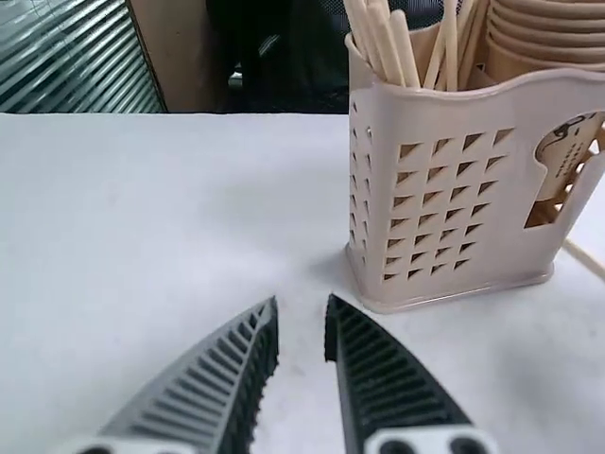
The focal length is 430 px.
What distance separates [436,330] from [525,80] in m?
0.152

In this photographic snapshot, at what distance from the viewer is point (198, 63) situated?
1.157 meters

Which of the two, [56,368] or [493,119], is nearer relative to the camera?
[493,119]

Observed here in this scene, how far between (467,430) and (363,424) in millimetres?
19

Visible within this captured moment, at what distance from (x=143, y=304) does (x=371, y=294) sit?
0.517 ft

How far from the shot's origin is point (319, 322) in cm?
27.5

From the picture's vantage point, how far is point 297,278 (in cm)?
30.2

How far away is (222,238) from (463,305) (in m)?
0.183

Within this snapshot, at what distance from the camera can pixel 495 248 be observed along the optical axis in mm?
259

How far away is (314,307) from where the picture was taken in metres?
0.283

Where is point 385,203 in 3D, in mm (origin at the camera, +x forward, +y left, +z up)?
(213, -41, 13)

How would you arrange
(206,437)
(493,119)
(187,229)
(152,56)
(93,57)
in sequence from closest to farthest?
(206,437)
(493,119)
(187,229)
(93,57)
(152,56)

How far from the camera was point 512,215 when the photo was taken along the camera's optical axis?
0.240 m

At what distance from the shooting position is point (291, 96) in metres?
0.794

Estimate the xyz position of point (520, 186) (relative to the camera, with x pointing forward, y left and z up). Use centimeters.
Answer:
(22.4, -11.3, 2.2)

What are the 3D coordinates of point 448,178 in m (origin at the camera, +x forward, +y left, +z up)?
(0.206, -0.070, 0.025)

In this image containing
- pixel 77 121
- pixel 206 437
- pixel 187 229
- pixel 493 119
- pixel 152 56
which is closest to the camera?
pixel 206 437

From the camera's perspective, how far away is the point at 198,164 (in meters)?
0.414

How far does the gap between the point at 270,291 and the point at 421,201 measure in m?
0.129

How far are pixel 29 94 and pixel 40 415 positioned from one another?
1.833ft

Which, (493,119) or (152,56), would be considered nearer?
(493,119)

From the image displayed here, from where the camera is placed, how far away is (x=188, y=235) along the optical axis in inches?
13.54

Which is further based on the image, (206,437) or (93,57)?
(93,57)
